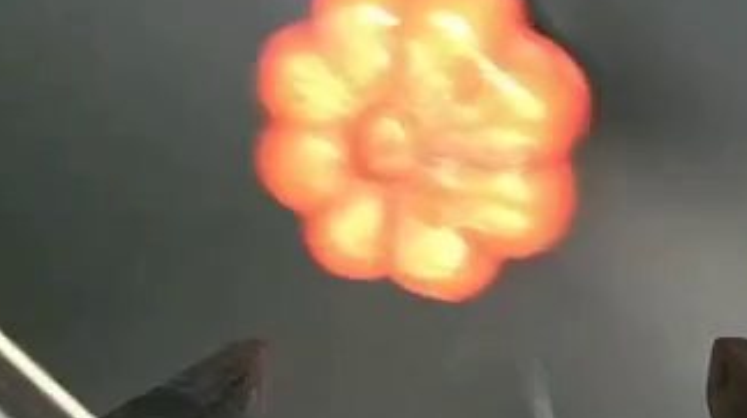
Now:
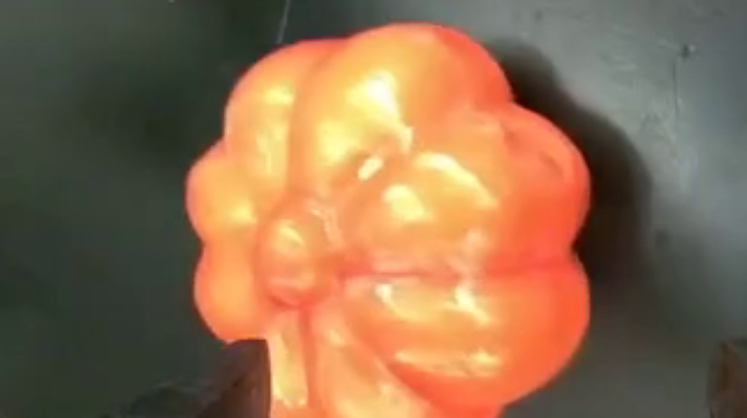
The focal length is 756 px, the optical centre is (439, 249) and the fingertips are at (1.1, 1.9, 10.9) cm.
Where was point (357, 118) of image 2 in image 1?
[441, 41]
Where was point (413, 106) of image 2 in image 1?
[487, 38]
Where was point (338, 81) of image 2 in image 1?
[424, 9]
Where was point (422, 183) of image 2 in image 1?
[488, 99]
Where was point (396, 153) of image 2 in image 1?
[469, 73]
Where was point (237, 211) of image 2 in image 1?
[328, 98]
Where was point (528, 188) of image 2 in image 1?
[560, 108]
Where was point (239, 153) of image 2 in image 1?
[332, 50]
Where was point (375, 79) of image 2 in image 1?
[455, 13]
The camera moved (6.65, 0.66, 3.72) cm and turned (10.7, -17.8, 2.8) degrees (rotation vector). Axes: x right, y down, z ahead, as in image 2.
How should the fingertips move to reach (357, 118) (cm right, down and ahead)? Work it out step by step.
Match in image 1: (441, 41)
Lens distortion: small
Without the rotation = (441, 41) rotated by (-10.7, 17.8, -2.8) degrees = (673, 176)
Parallax in x = 673 - 357 = 316 px
Pixels from centre = 673 - 439 = 234 px
Depth = (focal length * move right - pixels from centre * move ahead) / parallax = (756 * 6.65 - 234 * 3.72) / 316 = (5027.4 - 870.48) / 316 = 4156.92 / 316 = 13.2 cm
Right of the camera = (x - centre x) * depth / focal length = (357 - 439) * 13.2 / 756 = -1.4 cm
Down from the camera = (y - centre y) * depth / focal length = (118 - 249) * 13.2 / 756 = -2.3 cm
Offset = (right, down, depth) - fingertips = (-1.4, -2.3, 13.2) - (1.1, 1.9, 10.9) = (-2.5, -4.2, 2.3) cm
Between the fingers? no
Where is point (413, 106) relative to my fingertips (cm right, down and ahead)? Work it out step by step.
Match in image 1: (487, 38)
Lens distortion: small
Without the rotation = (487, 38) rotated by (-10.7, 17.8, -2.8) degrees = (722, 168)
Parallax in x = 722 - 413 = 309 px
Pixels from centre = 722 - 439 = 283 px
Depth = (focal length * move right - pixels from centre * move ahead) / parallax = (756 * 6.65 - 283 * 3.72) / 309 = (5027.4 - 1052.76) / 309 = 3974.64 / 309 = 12.9 cm
Right of the camera = (x - centre x) * depth / focal length = (413 - 439) * 12.9 / 756 = -0.4 cm
Down from the camera = (y - centre y) * depth / focal length = (106 - 249) * 12.9 / 756 = -2.4 cm
Offset = (right, down, depth) - fingertips = (-0.4, -2.4, 12.9) - (1.1, 1.9, 10.9) = (-1.5, -4.3, 2.0) cm
Between the fingers? no
